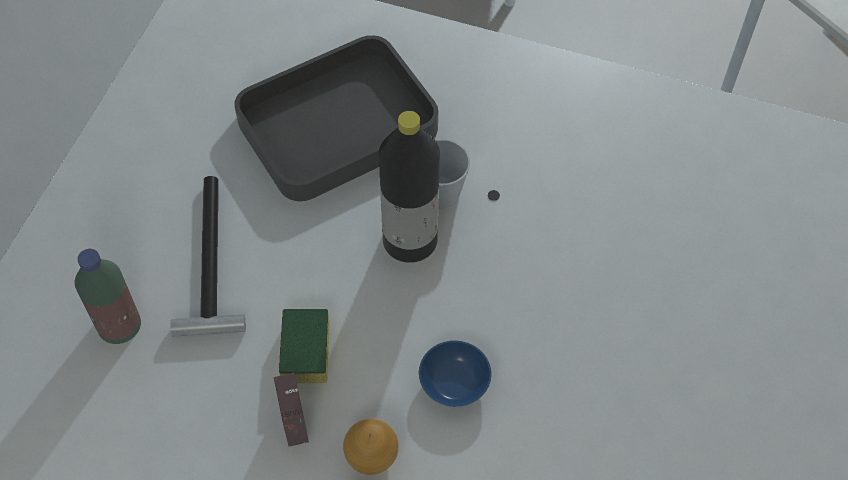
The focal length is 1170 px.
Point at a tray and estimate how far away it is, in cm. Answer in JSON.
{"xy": [331, 115], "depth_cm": 199.8}
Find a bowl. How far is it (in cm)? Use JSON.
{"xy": [455, 373], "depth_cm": 174.2}
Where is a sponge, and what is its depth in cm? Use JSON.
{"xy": [305, 344], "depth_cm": 172.5}
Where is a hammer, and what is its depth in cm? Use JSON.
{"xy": [209, 276], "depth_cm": 180.3}
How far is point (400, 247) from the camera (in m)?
1.81
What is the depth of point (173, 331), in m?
1.76
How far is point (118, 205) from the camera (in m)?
1.90
